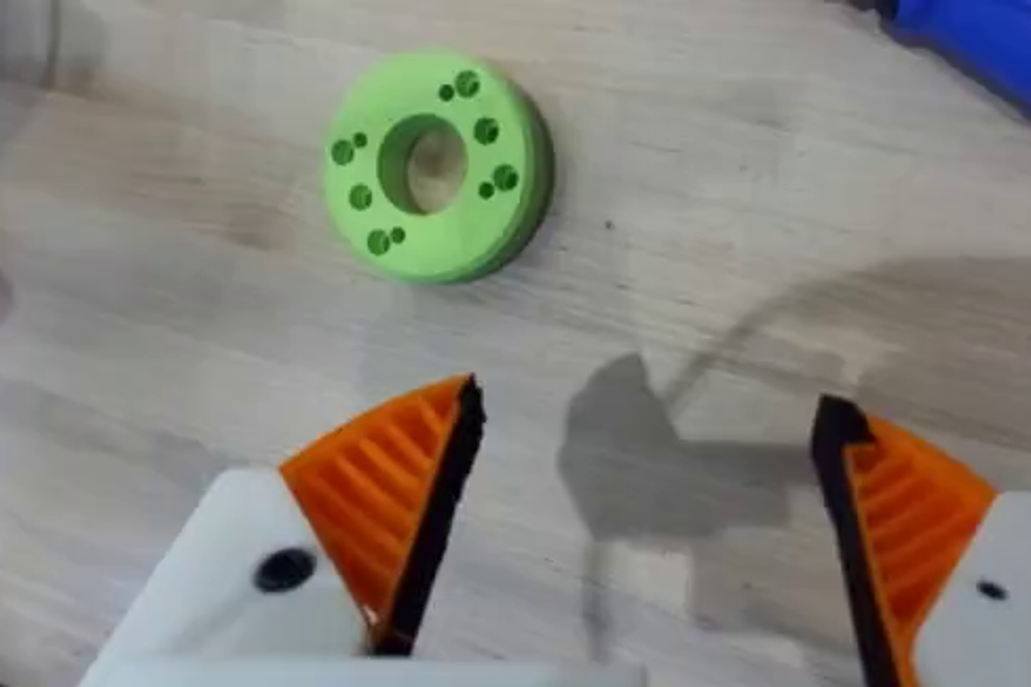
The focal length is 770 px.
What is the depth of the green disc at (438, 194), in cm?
28.5
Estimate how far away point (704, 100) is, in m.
0.285
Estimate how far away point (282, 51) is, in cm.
32.6
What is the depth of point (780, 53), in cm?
27.7
